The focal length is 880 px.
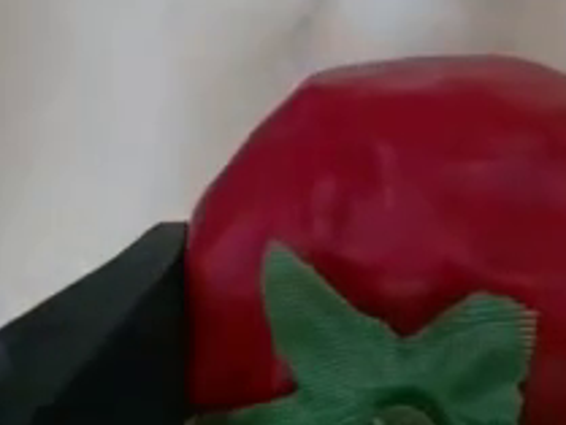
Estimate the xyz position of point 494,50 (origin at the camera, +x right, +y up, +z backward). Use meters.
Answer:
(0.039, 0.030, -0.158)

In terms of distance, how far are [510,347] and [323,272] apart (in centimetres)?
1.9

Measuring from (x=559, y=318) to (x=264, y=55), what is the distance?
0.101m

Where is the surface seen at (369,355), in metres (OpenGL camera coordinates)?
(0.009, -0.014, -0.087)

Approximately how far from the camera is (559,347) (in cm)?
8.4

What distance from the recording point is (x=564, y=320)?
0.274ft

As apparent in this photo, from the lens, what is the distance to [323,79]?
3.88 inches

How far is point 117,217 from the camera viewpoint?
0.617 ft

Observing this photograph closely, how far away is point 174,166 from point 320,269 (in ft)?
0.321

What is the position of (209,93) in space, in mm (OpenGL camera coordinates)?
(-14, 24, -176)

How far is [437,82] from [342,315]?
0.086ft

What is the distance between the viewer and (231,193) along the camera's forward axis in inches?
3.76

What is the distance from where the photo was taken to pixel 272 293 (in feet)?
0.294

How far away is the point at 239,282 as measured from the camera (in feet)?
0.304

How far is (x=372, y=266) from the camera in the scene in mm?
87

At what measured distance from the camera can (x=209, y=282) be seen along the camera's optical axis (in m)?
0.095

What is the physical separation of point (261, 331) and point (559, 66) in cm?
9.2

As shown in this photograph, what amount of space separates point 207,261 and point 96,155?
0.317ft
